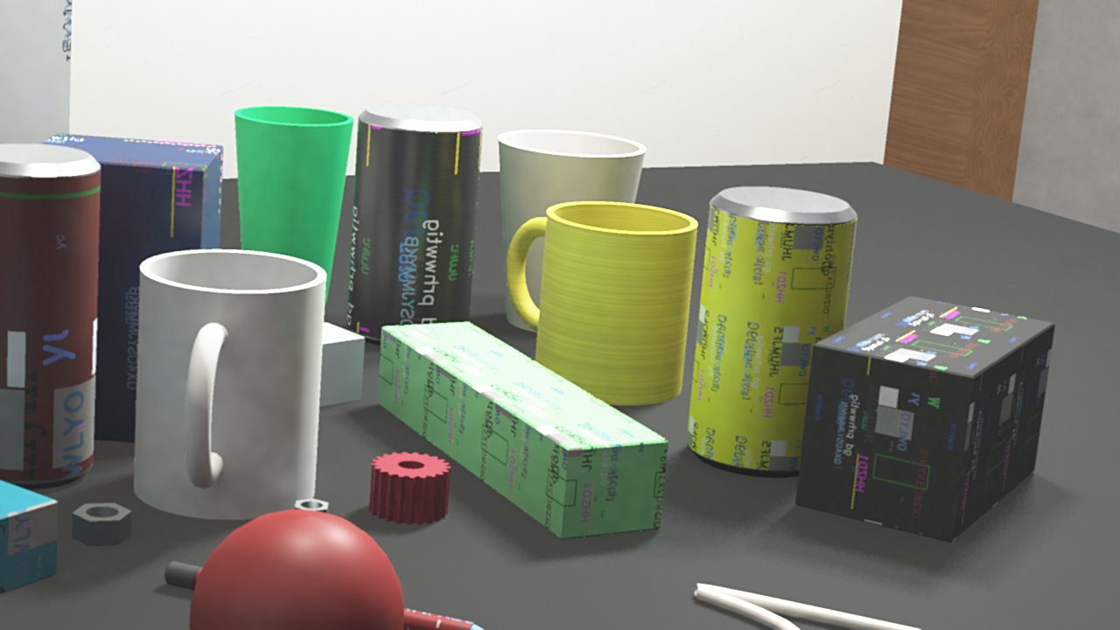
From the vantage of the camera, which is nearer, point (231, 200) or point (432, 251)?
point (432, 251)

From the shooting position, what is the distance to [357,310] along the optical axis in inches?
43.04

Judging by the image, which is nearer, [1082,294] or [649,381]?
[649,381]

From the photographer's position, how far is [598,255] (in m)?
1.003

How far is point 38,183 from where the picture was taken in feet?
2.624

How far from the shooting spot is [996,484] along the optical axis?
2.973ft

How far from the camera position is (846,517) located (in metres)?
0.881

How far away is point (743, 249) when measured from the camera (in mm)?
902

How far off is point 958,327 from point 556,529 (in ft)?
0.717

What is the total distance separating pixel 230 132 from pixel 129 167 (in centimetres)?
63.9

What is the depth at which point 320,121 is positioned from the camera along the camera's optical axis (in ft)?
3.862

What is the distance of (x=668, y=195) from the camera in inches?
62.45

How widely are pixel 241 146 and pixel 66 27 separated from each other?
212 millimetres

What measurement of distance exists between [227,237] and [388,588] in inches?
28.25

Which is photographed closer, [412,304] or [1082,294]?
[412,304]

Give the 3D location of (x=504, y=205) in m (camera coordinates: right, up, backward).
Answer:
(-0.031, 0.061, -1.143)

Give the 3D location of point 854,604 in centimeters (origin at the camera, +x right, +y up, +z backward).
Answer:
(11.2, -11.0, -78.4)
